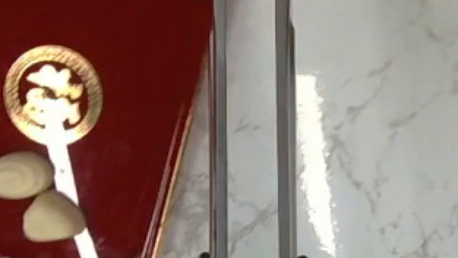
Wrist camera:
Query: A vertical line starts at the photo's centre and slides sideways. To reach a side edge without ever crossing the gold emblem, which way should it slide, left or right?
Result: right
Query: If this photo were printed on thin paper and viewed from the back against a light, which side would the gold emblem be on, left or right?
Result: right
